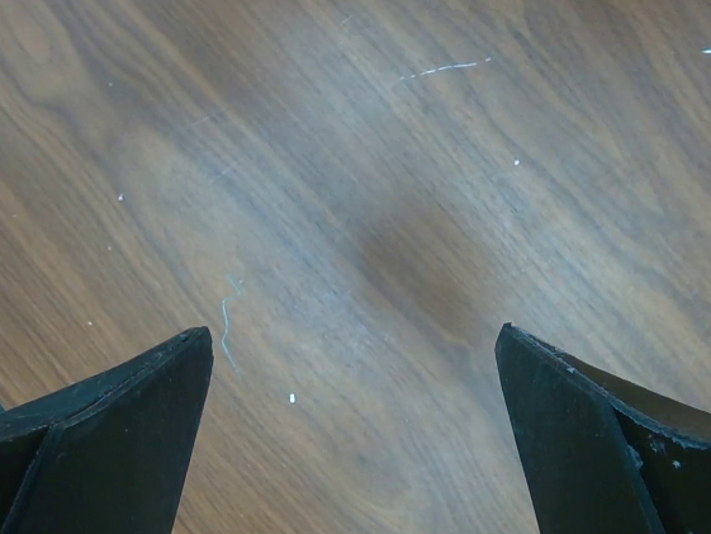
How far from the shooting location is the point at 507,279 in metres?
0.26

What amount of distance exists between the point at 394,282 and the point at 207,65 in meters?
0.15

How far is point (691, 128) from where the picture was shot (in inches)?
9.22

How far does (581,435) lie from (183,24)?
276mm

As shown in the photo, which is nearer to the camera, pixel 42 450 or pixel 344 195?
pixel 42 450

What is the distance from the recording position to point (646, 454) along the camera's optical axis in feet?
0.24

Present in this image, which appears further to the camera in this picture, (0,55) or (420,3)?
(0,55)

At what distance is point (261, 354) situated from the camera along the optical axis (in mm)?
283

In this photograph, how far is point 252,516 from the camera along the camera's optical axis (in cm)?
29.5

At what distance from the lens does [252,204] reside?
274 mm

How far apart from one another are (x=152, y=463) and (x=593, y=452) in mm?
89

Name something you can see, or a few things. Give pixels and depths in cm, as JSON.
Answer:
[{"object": "table", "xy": [360, 193], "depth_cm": 26.4}]

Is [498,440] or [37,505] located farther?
[498,440]

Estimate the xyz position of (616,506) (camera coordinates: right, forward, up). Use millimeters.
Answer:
(43, 80, -39)

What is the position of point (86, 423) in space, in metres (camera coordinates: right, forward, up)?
(-0.044, 0.081, -0.026)

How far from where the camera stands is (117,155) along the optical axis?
28.4 centimetres

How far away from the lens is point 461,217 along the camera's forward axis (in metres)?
0.26

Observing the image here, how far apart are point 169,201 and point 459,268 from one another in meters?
0.17
